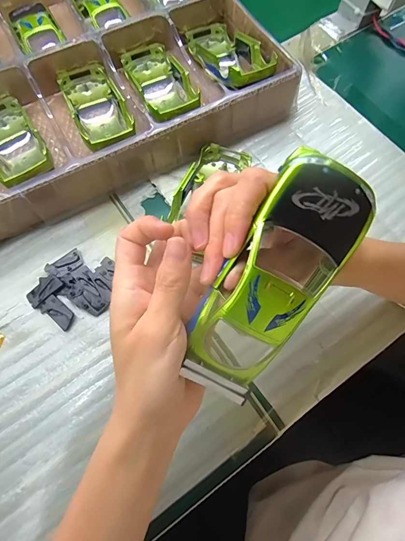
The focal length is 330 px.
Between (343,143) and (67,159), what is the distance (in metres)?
0.282

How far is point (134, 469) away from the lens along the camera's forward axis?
176 millimetres

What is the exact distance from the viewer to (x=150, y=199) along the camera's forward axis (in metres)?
0.332

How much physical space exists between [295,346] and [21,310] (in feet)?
0.797

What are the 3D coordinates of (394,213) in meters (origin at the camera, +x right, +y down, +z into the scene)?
(0.190, -0.056, 0.326)

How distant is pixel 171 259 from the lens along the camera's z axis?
0.174 meters

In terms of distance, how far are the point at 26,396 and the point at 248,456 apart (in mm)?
186

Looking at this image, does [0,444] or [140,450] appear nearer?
[140,450]

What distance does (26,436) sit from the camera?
259 millimetres

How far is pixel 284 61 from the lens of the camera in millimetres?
341

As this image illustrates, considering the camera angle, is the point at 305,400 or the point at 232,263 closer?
the point at 232,263

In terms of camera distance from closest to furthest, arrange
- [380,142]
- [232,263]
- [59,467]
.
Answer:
[232,263]
[59,467]
[380,142]

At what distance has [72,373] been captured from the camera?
0.273 m

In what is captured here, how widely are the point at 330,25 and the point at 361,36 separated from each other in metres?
0.042

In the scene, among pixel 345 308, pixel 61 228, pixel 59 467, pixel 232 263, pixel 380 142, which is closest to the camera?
pixel 232 263

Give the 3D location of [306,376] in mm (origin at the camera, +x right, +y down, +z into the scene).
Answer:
(87, 89, 275)

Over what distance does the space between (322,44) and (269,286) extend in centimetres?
41.5

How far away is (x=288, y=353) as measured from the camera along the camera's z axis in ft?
0.923

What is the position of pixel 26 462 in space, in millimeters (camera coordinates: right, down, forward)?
(-135, 147, 253)

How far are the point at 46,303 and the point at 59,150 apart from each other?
17.0 cm

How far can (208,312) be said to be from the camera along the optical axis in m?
0.171

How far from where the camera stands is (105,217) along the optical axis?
0.327 m

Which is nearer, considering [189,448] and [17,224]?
[189,448]
